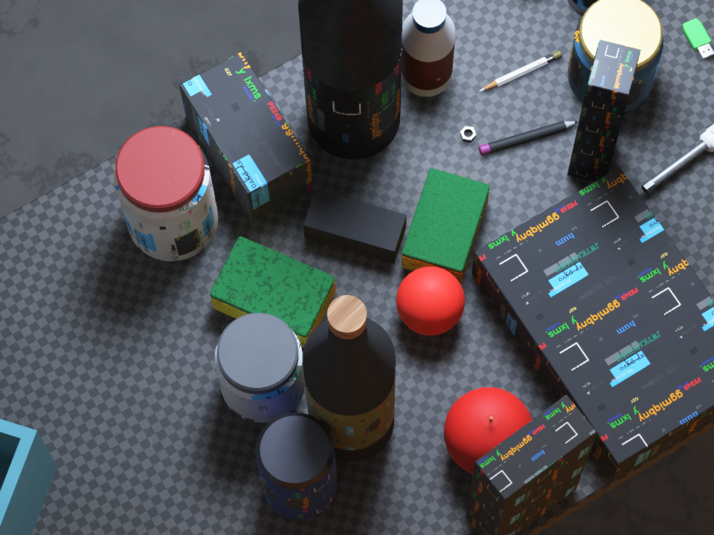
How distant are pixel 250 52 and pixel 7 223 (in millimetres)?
839

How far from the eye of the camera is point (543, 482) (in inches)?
67.73

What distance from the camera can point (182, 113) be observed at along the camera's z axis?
2715mm

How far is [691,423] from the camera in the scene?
184.5cm

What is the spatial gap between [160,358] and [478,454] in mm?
309

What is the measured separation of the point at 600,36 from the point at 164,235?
0.432m

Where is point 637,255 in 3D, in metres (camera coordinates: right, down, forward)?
(0.249, -0.011, 1.881)

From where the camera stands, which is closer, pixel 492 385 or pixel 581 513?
pixel 492 385

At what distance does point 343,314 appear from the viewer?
161.0 cm

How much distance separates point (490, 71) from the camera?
79.06 inches

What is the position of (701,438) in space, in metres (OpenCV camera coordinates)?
(0.418, 0.208, 2.562)

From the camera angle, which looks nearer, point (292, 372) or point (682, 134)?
point (292, 372)

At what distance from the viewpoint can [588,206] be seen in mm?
1897

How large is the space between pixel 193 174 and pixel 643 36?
42.8 cm

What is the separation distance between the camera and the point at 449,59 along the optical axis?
1.945 m

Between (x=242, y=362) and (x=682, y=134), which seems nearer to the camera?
(x=242, y=362)

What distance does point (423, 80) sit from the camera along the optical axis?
1966 millimetres
